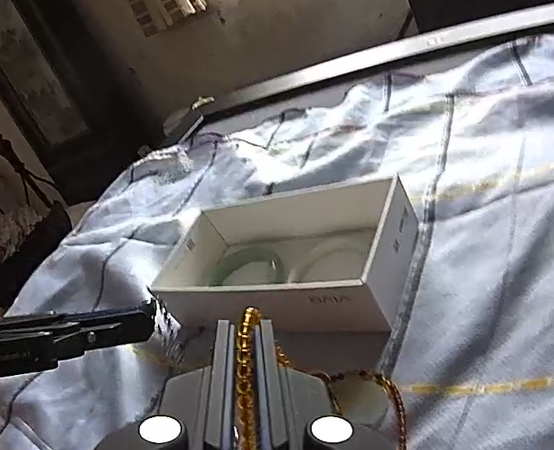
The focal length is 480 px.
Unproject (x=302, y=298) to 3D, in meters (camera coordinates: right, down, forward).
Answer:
(0.015, 0.044, 0.286)

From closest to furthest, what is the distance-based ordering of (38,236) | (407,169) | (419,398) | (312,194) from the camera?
1. (419,398)
2. (312,194)
3. (407,169)
4. (38,236)

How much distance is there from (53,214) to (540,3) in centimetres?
174.7

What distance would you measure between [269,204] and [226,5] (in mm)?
1290

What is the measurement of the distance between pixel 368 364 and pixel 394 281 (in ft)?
0.176

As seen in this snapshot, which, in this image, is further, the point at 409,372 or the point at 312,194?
the point at 312,194

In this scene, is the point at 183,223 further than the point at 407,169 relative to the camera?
Yes

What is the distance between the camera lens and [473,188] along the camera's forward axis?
0.330m

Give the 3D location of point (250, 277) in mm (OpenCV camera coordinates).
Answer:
(-21, 43, 387)

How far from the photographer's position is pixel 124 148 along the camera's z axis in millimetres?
1754

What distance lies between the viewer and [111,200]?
666 mm

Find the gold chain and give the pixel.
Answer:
(247, 394)

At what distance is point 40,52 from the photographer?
1.594 metres

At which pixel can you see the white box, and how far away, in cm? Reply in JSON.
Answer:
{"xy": [286, 303], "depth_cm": 29.8}

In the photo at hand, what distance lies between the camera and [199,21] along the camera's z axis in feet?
5.000

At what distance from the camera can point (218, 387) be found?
9.3 cm

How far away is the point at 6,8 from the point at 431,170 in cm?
180.3

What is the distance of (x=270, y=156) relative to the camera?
56.2 cm

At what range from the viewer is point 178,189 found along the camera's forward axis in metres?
0.619
